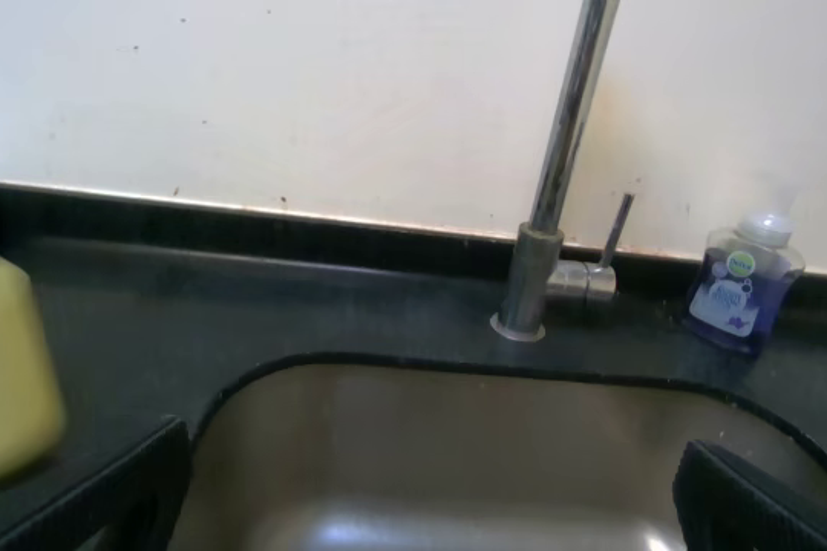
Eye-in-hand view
Measured at the fingertips, my distance to the faucet is 0.310 m.
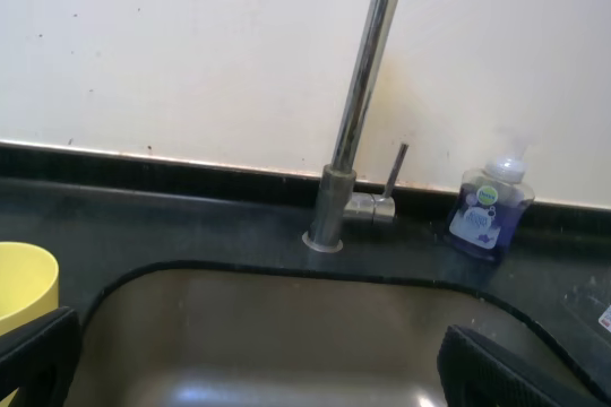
Measured at the fingertips, my distance to the faucet is 0.310 m.
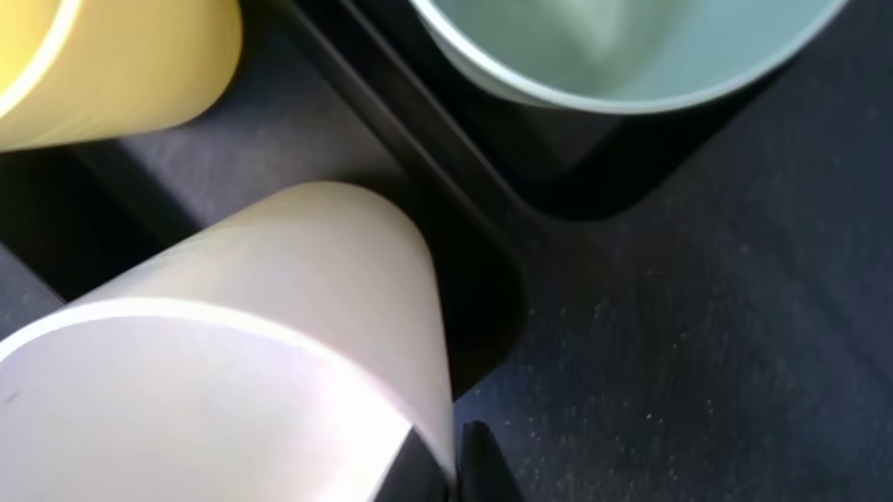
Measured at the fingertips, my distance to the plain cream-white tapered cup at (192, 413) is 0.054 m.
